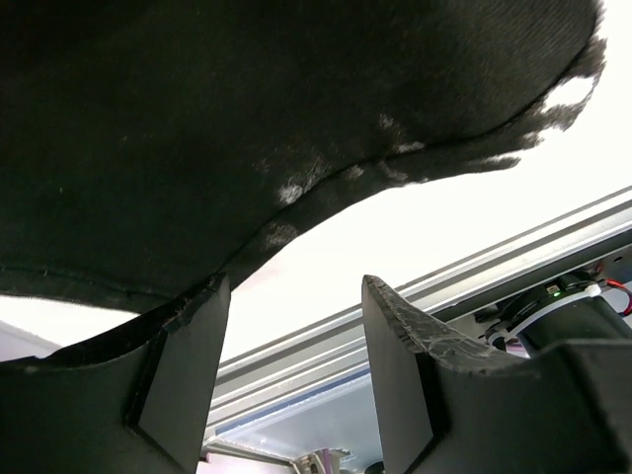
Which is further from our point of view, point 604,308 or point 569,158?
point 604,308

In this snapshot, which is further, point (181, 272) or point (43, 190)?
point (181, 272)

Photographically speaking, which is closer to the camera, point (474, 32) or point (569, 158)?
point (474, 32)

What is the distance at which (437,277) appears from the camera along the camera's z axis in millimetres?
233

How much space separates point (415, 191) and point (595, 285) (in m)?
0.187

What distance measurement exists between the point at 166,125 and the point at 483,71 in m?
0.102

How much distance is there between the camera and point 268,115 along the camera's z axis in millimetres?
123

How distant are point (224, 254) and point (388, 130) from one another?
8.3 centimetres

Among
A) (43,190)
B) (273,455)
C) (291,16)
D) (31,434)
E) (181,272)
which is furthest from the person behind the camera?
(273,455)

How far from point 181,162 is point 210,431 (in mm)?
281

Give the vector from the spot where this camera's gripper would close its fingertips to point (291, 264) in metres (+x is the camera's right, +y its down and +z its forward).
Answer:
(-0.003, -0.006, 0.035)

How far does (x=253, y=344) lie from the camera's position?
9.26 inches

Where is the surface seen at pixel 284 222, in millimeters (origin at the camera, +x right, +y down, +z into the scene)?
(-10, -7, 159)

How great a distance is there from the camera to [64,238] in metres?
0.139

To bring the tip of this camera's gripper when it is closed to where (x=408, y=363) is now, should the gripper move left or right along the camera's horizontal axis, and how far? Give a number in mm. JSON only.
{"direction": "right", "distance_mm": 26}

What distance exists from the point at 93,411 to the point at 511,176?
7.21 inches

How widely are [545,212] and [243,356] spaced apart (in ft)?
0.641

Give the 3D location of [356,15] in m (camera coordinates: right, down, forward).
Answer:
(0.013, -0.062, 0.107)

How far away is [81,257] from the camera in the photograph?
148 mm

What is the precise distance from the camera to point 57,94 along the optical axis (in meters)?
0.103

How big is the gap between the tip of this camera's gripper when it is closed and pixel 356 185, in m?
0.045

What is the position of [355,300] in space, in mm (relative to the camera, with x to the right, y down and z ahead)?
(28, 35, 228)

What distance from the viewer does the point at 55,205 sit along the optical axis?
0.421 ft

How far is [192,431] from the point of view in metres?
0.106

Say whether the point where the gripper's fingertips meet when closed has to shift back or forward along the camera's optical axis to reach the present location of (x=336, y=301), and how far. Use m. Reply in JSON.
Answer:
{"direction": "forward", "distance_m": 0.073}

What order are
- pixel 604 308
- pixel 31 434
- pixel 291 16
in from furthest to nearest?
pixel 604 308 → pixel 291 16 → pixel 31 434

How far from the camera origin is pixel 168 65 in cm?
10.5
